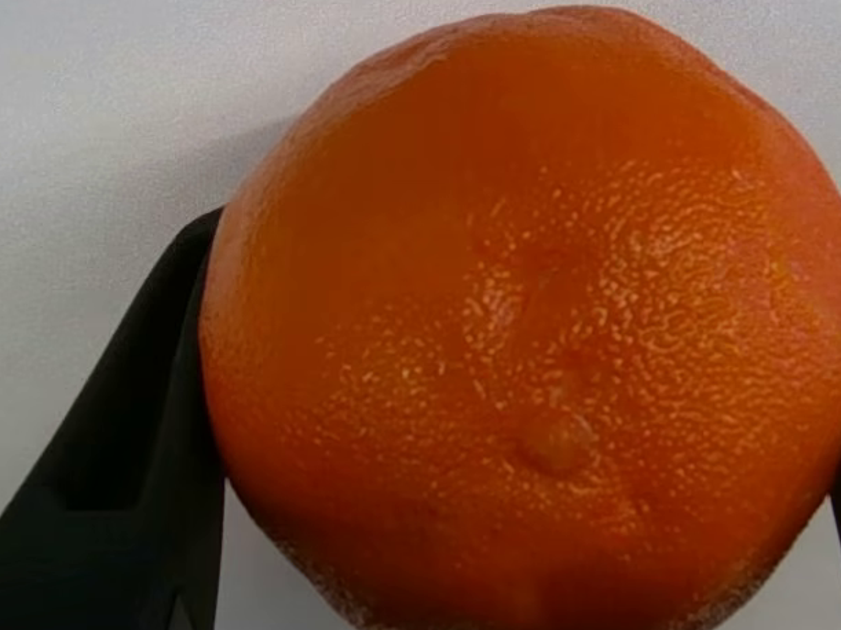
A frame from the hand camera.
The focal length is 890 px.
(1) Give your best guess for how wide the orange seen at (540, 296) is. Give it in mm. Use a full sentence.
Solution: The span of the orange seen at (540, 296) from edge to edge is 60 mm.
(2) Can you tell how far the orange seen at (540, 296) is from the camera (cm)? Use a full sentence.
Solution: Along the camera's viewing axis, the orange seen at (540, 296) is 7.1 cm out.
